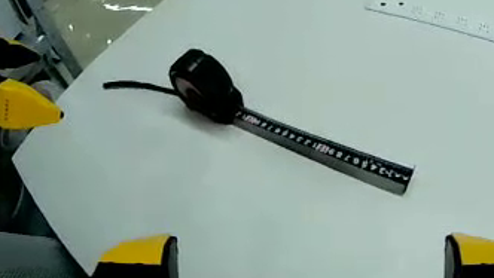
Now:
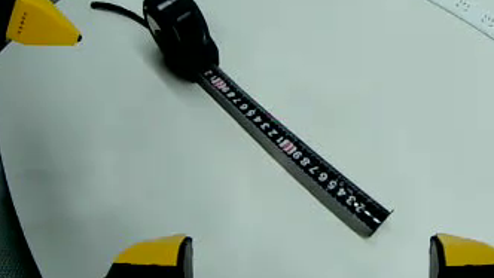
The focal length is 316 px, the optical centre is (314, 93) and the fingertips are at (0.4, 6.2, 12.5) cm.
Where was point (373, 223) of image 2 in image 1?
[404, 180]
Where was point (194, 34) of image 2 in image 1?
[223, 86]
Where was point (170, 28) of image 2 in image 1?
[203, 85]
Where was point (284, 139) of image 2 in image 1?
[318, 143]
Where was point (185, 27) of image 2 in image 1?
[214, 81]
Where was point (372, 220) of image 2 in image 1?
[403, 179]
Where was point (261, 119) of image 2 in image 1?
[294, 135]
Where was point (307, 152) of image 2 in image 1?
[338, 147]
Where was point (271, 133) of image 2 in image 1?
[306, 142]
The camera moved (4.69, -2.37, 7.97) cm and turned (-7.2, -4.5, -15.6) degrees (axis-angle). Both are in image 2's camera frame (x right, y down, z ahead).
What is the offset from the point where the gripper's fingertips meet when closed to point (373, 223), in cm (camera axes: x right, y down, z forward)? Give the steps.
In image 1: (404, 180)
Lens distortion: significant, but it mostly cancels in the depth
Corrected for the turn = (404, 180) rotated by (7.2, 4.5, 15.6) degrees = (406, 164)
Shift in y = 164 − 223 = -59 px
Pixels from centre = 164 − 93 = 71 px
Depth = (focal length × move down − pixels from centre × move ahead) ÷ shift = (316 × (-2.37) − 71 × 7.97) ÷ (-59) = (-748.92 − 565.87) ÷ (-59) = -1314.79 ÷ (-59) = 22.3 cm
Right of the camera ≈ 4.5 cm
Down from the camera ≈ 9.9 cm
From the fingertips = (right, down, depth) − fingertips = (4.5, 9.9, 22.3) − (0.4, 6.2, 12.5) = (4.1, 3.7, 9.8) cm
Between the fingers? no
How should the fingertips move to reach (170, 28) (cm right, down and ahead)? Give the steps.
In image 1: (203, 85)
Lens distortion: too large to triangulate
Depth by eye ≈ 27.0 cm
Right of the camera ≈ -13.5 cm
Down from the camera ≈ -6.0 cm
From the fingertips = (right, down, depth) − fingertips = (-13.5, -6.0, 27.0) − (0.4, 6.2, 12.5) = (-13.9, -12.2, 14.5) cm
Between the fingers? no
